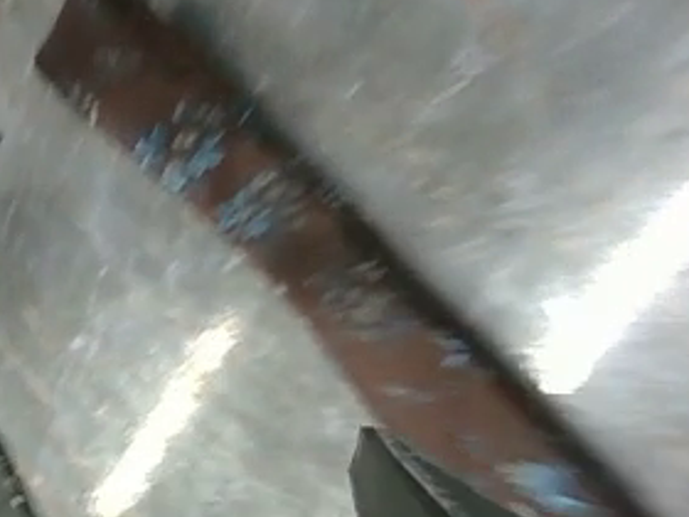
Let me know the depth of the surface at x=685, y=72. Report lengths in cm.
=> I'd estimate 23.4 cm.
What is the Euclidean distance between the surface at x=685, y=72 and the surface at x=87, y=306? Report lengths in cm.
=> It's about 24.7 cm.
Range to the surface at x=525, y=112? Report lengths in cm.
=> Around 25.9 cm.
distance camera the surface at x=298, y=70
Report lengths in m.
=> The surface at x=298, y=70 sits about 0.310 m away.
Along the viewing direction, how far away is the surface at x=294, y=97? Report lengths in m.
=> Looks like 0.311 m.
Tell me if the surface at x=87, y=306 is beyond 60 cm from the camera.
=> No
